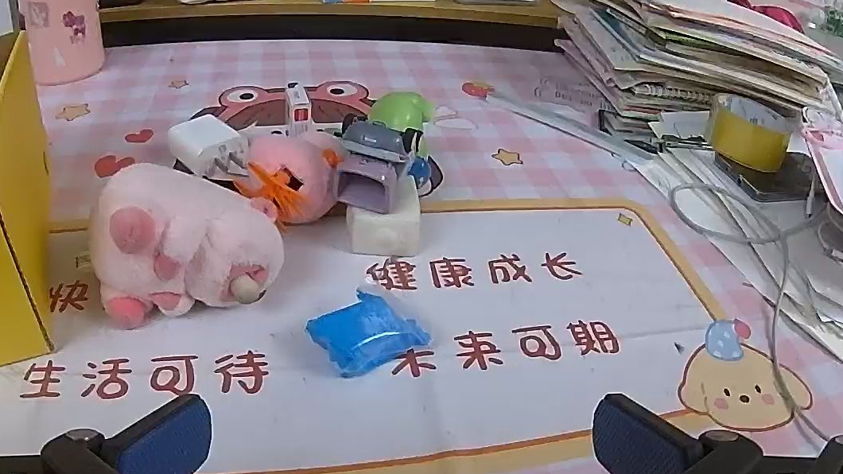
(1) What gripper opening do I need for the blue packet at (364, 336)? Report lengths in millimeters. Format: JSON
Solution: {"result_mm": 43}
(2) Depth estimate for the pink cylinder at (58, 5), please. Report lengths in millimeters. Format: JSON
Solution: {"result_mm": 495}
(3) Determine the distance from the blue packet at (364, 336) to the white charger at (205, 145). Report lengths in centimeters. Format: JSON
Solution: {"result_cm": 21.0}
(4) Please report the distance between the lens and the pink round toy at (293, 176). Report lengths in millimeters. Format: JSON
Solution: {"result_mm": 361}
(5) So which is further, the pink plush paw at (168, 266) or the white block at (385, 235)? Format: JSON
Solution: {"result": "white block"}
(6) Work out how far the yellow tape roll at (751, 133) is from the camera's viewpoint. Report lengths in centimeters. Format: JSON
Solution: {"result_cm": 48.0}
